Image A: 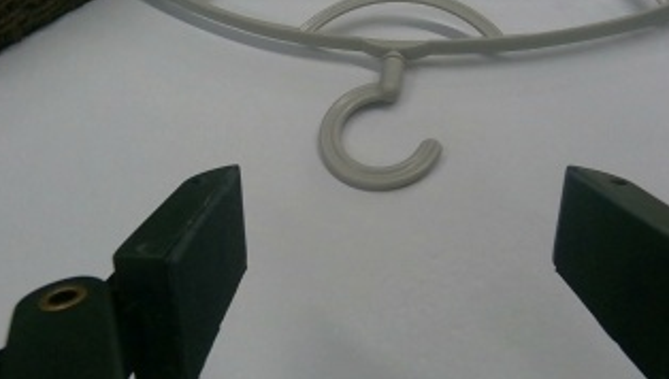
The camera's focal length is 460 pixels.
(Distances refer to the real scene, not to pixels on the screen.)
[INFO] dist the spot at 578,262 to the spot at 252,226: 6.2 inches.
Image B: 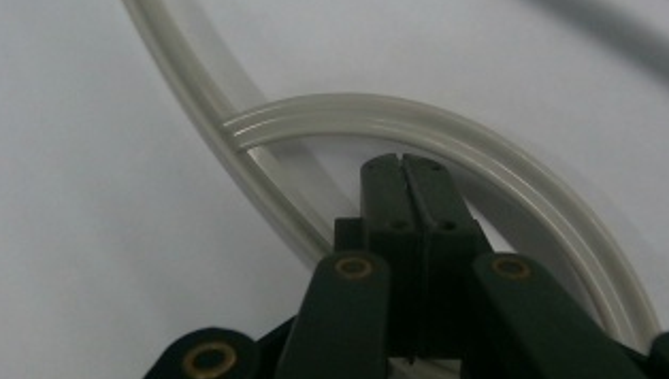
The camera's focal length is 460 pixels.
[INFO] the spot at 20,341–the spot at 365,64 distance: 4.8 inches.
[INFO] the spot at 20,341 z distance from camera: 5.2 inches.
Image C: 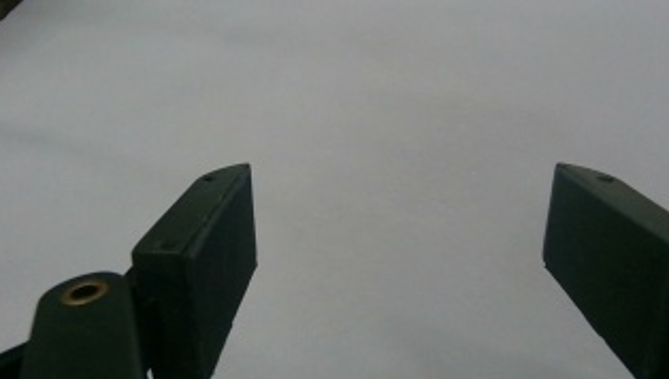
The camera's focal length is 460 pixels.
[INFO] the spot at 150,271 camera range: 2.7 inches.
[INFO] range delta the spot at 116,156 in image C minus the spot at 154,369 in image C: 7.2 inches.
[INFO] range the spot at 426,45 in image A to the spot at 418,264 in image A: 5.2 inches.
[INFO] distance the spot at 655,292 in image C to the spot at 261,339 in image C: 5.6 inches.
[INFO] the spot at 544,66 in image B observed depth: 4.5 inches.
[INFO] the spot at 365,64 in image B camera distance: 4.8 inches.
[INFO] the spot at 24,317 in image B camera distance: 5.2 inches.
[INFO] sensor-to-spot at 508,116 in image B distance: 4.4 inches.
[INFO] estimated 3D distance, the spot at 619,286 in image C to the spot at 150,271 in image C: 3.0 inches.
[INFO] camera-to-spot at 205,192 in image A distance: 3.5 inches.
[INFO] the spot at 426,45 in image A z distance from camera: 10.3 inches.
